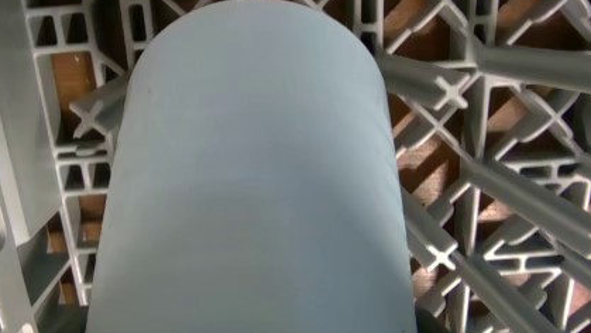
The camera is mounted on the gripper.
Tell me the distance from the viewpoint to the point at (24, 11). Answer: Its depth is about 17.8 centimetres.
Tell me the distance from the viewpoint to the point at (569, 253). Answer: Its depth is about 24.6 centimetres.
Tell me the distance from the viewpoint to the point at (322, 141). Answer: Its depth is about 8.1 centimetres.
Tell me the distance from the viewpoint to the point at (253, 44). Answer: Its depth is about 8.6 centimetres.
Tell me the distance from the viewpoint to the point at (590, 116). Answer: Its depth is about 22.9 centimetres.
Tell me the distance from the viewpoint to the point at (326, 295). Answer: Its depth is about 6.8 centimetres.
